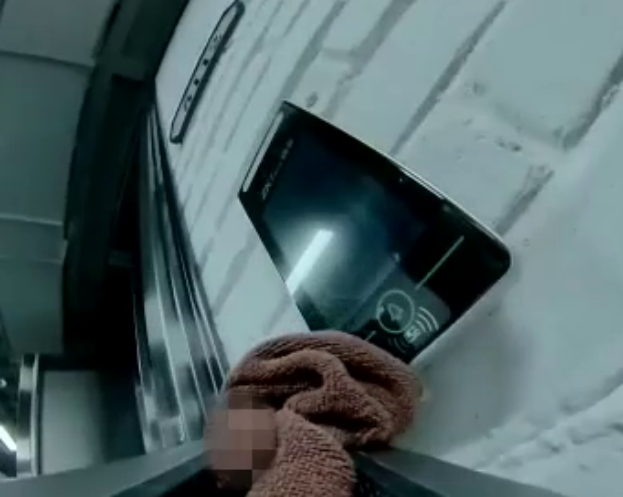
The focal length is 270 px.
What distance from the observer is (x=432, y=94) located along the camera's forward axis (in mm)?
122

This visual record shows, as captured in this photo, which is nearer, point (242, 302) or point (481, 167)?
point (481, 167)

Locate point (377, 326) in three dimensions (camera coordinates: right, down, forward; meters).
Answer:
(0.021, 0.024, 0.083)

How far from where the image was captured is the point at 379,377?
0.089m

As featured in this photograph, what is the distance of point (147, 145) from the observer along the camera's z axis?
597mm

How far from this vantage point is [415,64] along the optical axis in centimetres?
13.1

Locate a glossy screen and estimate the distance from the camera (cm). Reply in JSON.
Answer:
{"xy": [373, 251], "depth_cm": 9.8}

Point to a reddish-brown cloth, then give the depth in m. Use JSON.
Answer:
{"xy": [300, 472], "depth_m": 0.063}

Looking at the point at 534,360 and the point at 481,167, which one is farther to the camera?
the point at 481,167

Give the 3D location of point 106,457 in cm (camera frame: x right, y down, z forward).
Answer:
(-131.1, 127.8, 115.5)

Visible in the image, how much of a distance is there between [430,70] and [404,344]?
0.421 feet

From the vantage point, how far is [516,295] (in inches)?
3.23

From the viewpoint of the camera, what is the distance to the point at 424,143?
0.395 feet

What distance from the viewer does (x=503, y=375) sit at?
0.078 meters

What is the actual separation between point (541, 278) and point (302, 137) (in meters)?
0.123

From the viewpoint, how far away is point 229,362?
201 millimetres

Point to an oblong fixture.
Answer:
(200,70)

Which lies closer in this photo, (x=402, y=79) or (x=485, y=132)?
(x=485, y=132)

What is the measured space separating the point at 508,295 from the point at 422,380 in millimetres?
45

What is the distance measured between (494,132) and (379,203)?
56 mm
